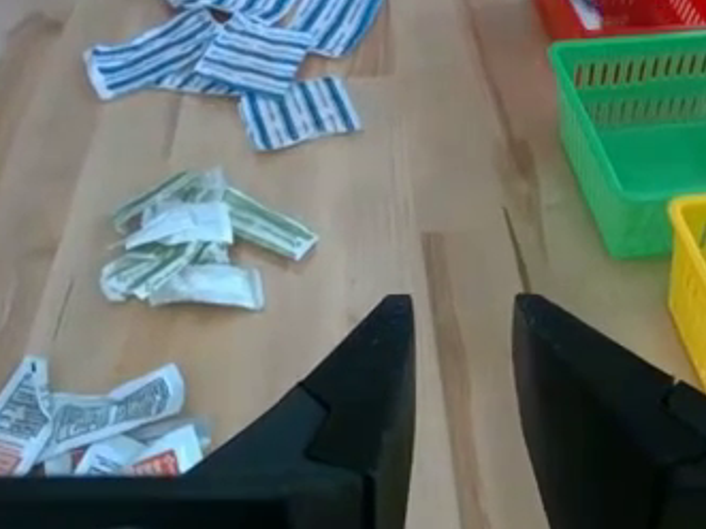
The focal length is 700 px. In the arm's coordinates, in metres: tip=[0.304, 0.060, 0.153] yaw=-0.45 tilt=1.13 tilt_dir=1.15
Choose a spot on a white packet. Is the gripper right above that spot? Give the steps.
White packet: pixel (1, 449)
Spot straight below the gripper: below the image
Gap right in the image ≈ -0.177 m
Gap up in the image ≈ 0.053 m
Image right, in the arm's axes = (cos(yaw), sin(yaw)) = (cos(-0.45), sin(-0.45)) = (0.900, -0.435)
Image up, in the arm's axes = (-sin(yaw), cos(yaw)) = (0.435, 0.900)
Move = gap right × image right + gap up × image up = -0.177 × (0.900, -0.435) + 0.053 × (0.435, 0.900) = (-0.136, 0.125) m
New position = tip + move = (0.304, 0.060) + (-0.136, 0.125) = (0.168, 0.185) m
Length of the move = √((-0.136)² + 0.125²) = 0.185 m
Lined up (within 0.02 m)? 0.185 ≥ 0.02, so no
